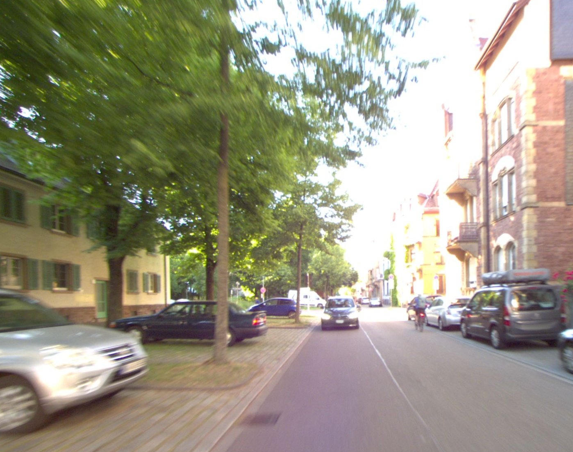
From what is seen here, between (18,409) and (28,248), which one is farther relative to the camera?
(28,248)

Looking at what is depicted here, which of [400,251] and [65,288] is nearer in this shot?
[65,288]

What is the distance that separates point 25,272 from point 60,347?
1518 centimetres

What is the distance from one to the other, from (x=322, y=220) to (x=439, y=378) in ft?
40.1

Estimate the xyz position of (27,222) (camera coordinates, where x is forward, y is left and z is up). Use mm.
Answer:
(18201, 10848, -129)

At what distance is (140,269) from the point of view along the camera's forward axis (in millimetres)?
26654

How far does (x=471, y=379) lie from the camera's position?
6516 millimetres

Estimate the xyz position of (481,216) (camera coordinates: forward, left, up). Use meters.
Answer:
(19.90, -10.91, 0.58)

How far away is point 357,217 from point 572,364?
15894mm

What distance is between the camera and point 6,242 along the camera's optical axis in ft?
55.8

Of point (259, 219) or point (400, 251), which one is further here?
point (400, 251)

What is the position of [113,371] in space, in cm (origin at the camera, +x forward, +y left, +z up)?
(478, 213, -184)

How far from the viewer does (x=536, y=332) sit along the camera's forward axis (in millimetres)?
8578

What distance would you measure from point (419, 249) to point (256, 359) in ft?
123

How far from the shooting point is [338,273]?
5380 cm

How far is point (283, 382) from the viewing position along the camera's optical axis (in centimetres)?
705

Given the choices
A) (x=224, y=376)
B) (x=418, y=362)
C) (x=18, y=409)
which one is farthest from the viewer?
(x=418, y=362)

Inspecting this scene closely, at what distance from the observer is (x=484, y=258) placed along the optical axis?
1903cm

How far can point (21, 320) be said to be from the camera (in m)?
5.34

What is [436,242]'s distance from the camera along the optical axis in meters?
42.7

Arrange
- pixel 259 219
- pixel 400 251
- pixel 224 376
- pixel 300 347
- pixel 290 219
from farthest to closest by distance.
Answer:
pixel 400 251
pixel 290 219
pixel 259 219
pixel 300 347
pixel 224 376

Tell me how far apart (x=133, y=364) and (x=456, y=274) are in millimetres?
24511

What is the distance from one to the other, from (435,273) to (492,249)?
974 inches
